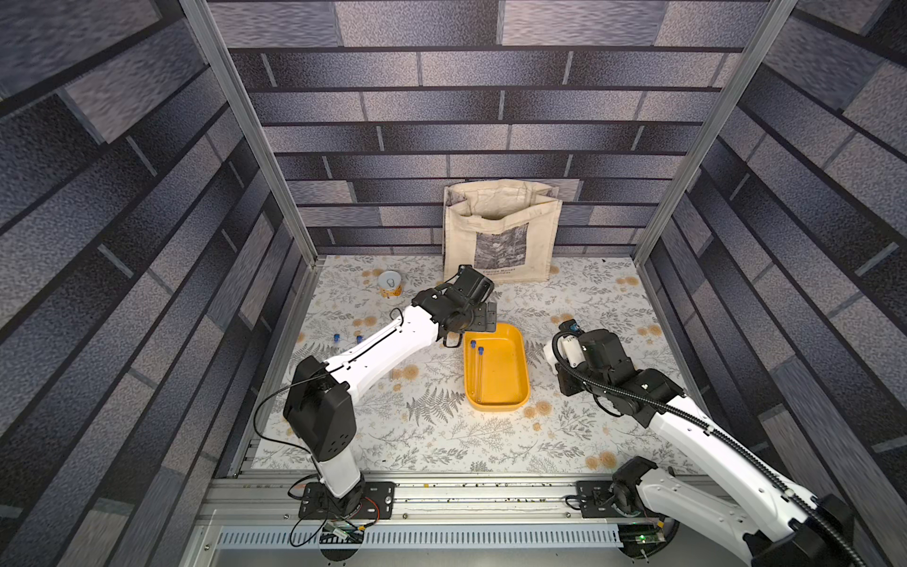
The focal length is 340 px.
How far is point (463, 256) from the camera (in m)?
1.058
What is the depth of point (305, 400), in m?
0.496
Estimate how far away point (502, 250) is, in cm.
102.8
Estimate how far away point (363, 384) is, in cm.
47.8
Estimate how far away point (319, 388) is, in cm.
51.6
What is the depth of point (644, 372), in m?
0.573
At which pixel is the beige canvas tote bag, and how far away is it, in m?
(500, 231), 0.950 m
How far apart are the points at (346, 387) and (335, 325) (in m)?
0.641
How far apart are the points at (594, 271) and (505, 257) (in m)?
0.363
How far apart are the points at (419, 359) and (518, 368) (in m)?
0.280
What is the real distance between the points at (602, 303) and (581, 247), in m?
0.249
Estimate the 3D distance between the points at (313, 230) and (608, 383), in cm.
103.1
